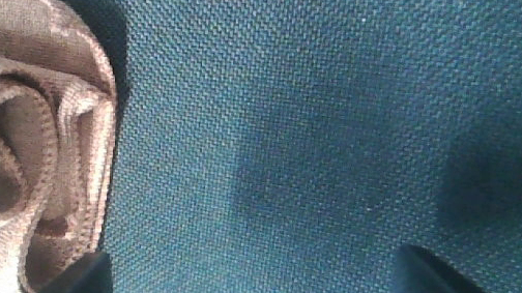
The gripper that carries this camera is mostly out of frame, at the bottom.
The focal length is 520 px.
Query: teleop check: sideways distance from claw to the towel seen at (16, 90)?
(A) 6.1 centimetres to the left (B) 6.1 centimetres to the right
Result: (A) 6.1 centimetres to the left
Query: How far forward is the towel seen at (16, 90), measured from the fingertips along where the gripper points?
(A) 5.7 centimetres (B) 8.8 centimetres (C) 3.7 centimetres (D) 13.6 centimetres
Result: (C) 3.7 centimetres
